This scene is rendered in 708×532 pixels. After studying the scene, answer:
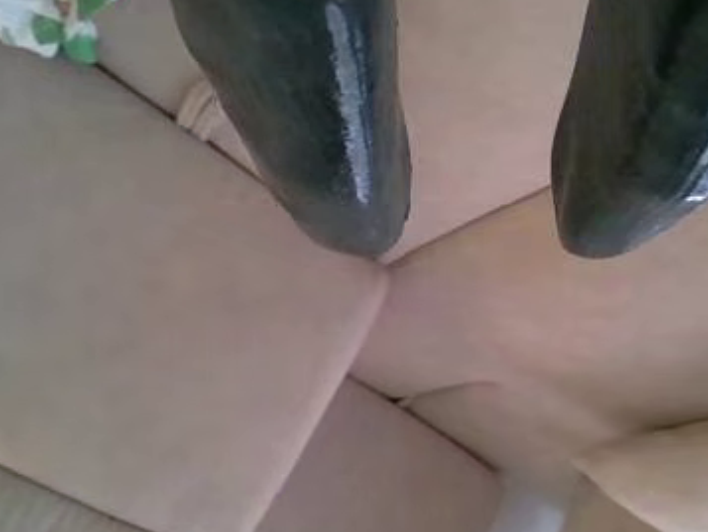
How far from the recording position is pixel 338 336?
0.98m

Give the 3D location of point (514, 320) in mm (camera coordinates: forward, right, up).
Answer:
(1002, 205, -70)

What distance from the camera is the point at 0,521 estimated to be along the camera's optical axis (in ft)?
2.80

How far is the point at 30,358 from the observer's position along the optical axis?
0.86 m

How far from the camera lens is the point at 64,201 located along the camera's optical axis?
866 mm

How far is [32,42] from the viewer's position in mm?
814

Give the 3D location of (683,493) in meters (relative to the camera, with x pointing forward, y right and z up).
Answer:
(0.961, 0.414, -0.285)

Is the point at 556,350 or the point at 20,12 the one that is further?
the point at 556,350

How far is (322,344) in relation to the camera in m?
0.97

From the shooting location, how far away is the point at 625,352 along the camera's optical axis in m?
0.96

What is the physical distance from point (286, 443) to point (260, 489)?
0.201 ft

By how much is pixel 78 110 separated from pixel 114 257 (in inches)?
6.18

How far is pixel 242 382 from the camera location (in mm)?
931

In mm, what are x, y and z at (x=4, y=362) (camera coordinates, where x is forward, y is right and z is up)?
(857, -365, -102)

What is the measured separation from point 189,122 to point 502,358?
52.7cm

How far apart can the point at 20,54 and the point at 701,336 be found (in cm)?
78.7

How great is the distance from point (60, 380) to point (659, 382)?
28.13 inches

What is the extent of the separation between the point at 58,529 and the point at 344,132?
909mm

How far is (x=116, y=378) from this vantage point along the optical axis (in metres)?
0.89
